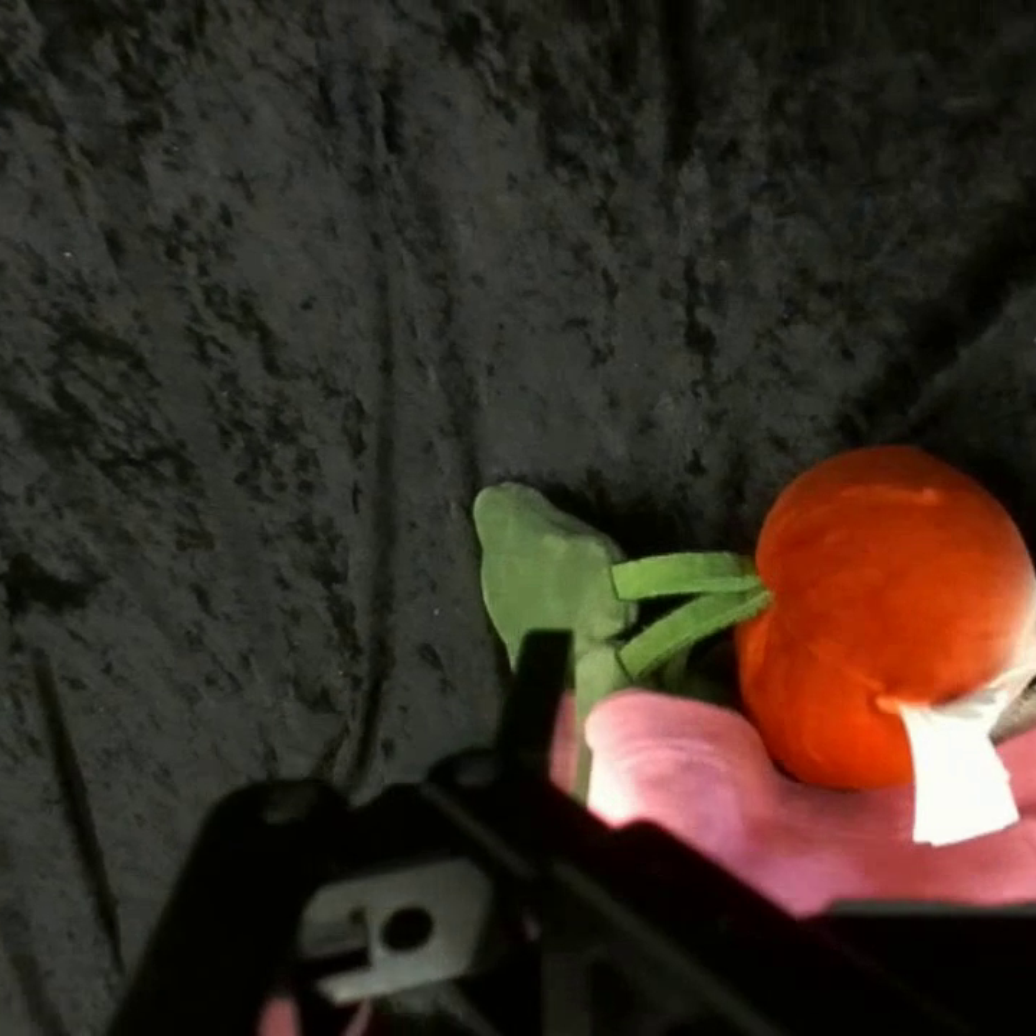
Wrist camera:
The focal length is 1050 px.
Prompt: Would panning the wrist camera slightly right bring the orange plush toy nearer the image centre?
Response: Yes

Prompt: Which way should the orange plush toy slide to reach the nearer side edge of the photo, right or left?
Response: Right

